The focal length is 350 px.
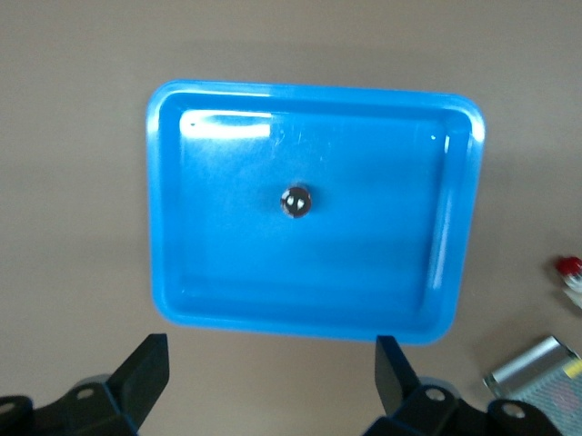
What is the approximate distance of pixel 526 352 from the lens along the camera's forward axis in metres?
0.416

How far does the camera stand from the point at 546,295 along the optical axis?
0.404m

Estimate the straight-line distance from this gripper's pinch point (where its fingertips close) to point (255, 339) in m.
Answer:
0.282

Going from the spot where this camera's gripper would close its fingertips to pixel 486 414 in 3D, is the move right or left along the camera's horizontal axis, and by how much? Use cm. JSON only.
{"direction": "right", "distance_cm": 6.5}

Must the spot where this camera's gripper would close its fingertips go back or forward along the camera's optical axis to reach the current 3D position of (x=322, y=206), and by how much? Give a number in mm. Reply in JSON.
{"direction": "forward", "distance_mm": 227}

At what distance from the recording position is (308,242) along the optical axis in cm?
40.1

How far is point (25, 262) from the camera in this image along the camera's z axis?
0.423 meters

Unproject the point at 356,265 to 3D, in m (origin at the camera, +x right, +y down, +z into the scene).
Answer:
(0.071, 0.050, 0.404)

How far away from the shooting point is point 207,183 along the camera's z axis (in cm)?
39.1

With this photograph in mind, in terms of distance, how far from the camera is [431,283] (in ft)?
1.305

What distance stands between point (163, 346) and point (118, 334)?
1.143 feet

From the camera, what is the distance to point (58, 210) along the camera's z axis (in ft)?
1.333

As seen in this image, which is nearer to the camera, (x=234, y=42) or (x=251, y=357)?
(x=234, y=42)

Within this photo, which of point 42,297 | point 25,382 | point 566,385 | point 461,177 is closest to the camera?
point 461,177

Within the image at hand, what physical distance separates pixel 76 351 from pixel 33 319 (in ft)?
0.218

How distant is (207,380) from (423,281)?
295mm

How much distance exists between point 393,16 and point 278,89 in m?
0.137

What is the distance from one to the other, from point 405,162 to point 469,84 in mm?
99

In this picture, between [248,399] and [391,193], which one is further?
[248,399]

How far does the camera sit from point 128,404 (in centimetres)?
11.6

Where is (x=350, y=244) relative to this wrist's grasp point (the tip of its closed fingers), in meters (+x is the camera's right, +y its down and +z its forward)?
(0.074, -0.036, 0.235)

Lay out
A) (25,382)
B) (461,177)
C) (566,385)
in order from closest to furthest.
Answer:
(461,177)
(566,385)
(25,382)

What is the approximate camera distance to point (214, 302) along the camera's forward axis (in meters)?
0.414

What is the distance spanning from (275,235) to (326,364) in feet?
0.577

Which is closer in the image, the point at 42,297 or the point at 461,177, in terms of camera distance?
the point at 461,177

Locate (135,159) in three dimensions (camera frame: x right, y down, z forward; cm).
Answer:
(-17.6, -7.0, 39.0)

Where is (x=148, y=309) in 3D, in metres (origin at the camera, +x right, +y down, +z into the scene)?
(-0.178, 0.107, 0.430)
